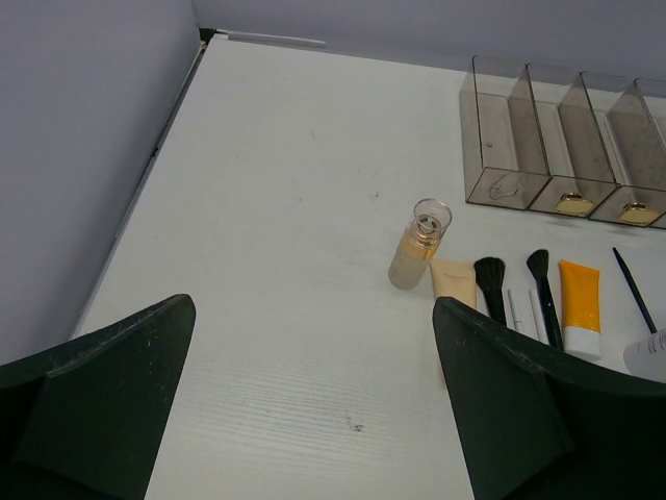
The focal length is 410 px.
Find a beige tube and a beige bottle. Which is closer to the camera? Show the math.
Beige tube: pixel (454, 278), depth: about 44.4 cm
Beige bottle: pixel (421, 236), depth: about 37.0 cm
Compare the depths: 37.0 < 44.4
Answer: beige bottle
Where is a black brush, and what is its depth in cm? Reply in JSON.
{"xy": [537, 263], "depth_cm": 46.1}
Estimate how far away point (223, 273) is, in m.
0.45
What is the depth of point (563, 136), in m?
0.59
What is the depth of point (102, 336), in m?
0.10
